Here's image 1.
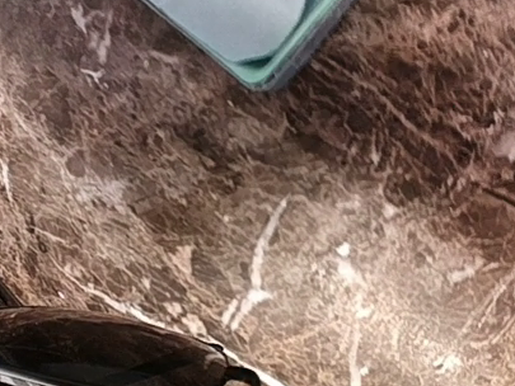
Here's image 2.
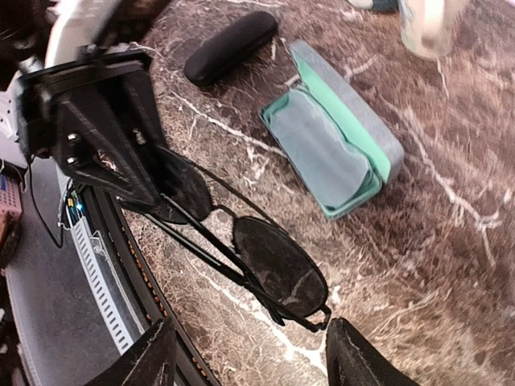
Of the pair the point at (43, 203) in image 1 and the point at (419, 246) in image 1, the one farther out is the point at (43, 203) in image 1.
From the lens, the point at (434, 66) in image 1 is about 14.5 cm away.
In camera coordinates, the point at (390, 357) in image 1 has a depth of 16.8 cm.
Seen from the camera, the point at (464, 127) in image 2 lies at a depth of 23.9 cm.
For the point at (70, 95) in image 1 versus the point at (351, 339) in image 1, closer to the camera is the point at (351, 339) in image 1.
